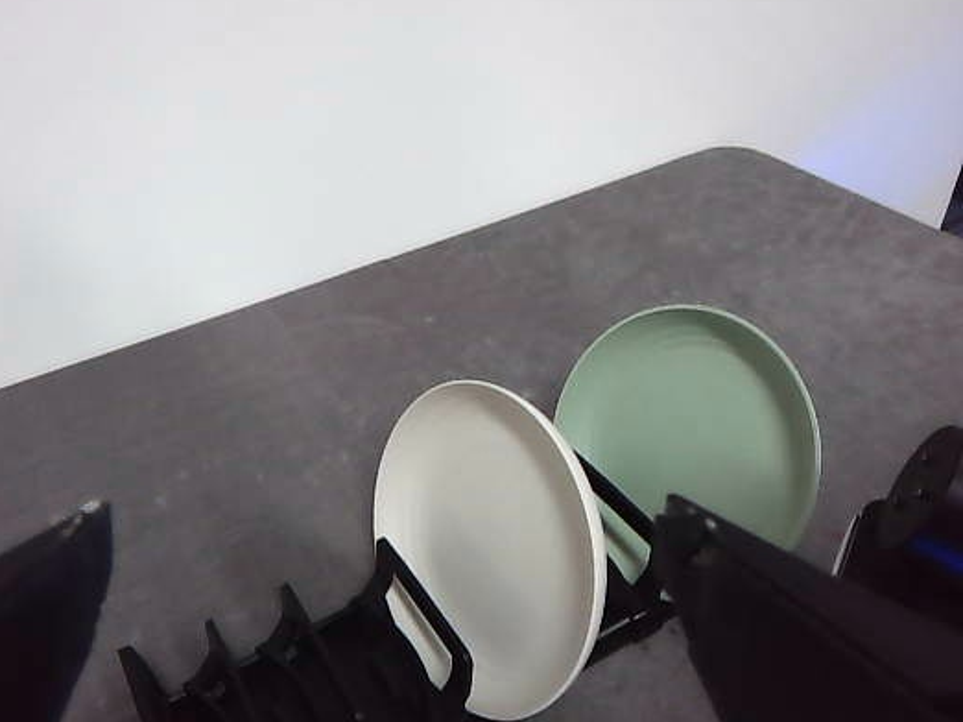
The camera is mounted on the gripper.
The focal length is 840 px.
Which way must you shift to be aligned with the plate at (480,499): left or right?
That's right.

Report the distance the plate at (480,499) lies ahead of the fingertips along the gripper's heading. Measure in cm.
Around 35.3 centimetres to go.

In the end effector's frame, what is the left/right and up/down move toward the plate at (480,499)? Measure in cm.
Go 6.0 centimetres right and 20.0 centimetres down.

